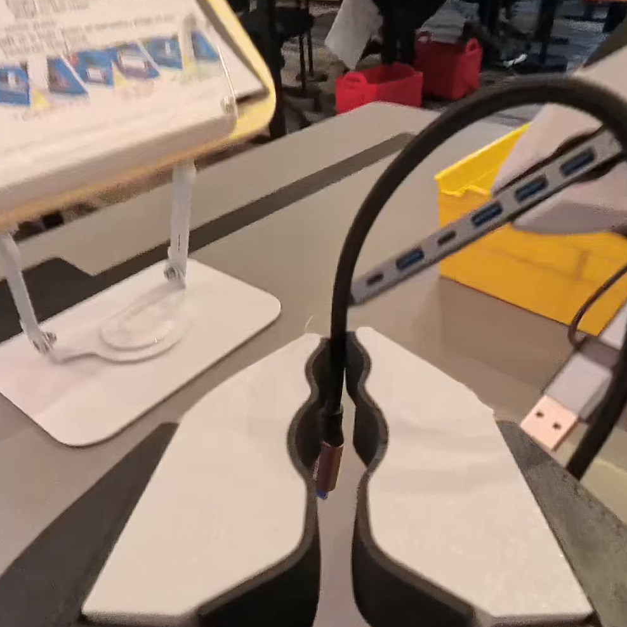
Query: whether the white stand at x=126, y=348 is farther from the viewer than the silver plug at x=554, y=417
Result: Yes.
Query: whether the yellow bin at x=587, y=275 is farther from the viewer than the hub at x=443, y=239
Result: Yes.
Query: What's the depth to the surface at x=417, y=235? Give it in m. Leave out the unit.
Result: 0.597
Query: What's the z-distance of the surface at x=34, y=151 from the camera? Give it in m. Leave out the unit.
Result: 0.327
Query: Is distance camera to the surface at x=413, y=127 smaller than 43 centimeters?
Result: No.
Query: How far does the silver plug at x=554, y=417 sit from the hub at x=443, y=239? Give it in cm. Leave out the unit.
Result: 9.8
